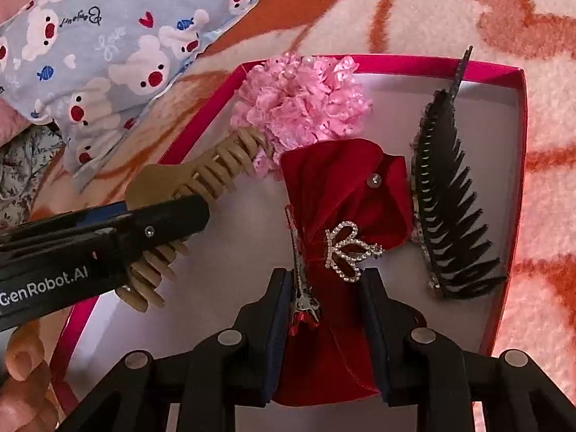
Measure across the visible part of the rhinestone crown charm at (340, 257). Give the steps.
Actual span ~ 1.9 cm
Edge pixels: (329, 270), (358, 237)
Apparent span = sqrt((358 - 329)**2 + (270 - 237)**2) = 44 px
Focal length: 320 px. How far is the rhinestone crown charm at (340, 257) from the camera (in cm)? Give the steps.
Distance = focal length * actual span / apparent span = 320 * 1.9 / 44 = 13.8 cm
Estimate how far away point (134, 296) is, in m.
0.12
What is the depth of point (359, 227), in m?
0.14
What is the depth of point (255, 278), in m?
0.15
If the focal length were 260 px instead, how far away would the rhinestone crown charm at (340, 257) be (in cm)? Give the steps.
Distance = focal length * actual span / apparent span = 260 * 1.9 / 44 = 11.2 cm
